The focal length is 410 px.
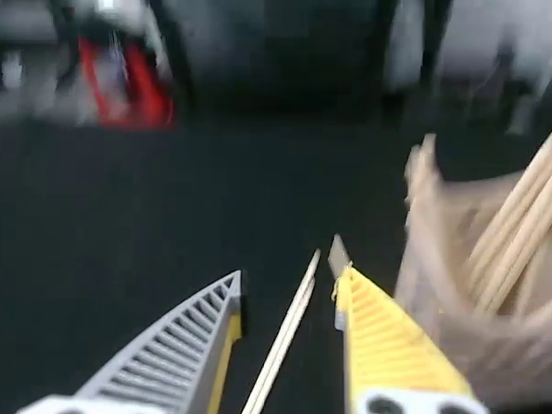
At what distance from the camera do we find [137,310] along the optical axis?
1.113 feet

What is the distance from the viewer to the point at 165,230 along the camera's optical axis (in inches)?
15.21

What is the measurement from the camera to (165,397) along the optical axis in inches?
3.10

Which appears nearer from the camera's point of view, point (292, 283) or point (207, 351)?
point (207, 351)

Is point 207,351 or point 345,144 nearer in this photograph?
point 207,351

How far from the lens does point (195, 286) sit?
34.8 cm

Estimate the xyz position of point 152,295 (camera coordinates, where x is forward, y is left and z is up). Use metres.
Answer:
(0.346, 0.103, -0.074)

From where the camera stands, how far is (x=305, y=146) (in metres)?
0.44

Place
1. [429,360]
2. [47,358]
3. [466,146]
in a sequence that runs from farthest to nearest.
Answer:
[466,146] → [47,358] → [429,360]

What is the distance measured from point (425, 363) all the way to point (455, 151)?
0.37 m

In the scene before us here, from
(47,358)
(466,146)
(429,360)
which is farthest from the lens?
(466,146)

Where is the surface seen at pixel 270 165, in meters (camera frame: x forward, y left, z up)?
(0.427, 0.006, 0.043)

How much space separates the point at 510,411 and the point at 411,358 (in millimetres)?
248

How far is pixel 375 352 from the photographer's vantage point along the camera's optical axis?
0.300 ft

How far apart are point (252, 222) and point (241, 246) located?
0.03 metres

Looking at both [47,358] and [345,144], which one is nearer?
[47,358]

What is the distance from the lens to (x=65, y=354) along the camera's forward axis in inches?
12.75

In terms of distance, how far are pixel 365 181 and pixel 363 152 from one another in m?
0.04

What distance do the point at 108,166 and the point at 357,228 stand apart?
0.27m

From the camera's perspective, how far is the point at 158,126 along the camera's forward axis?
0.48m

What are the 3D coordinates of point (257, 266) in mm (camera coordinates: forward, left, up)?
(355, 16, -51)

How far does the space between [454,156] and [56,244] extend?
0.39 m

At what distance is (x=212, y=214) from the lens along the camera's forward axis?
393 mm
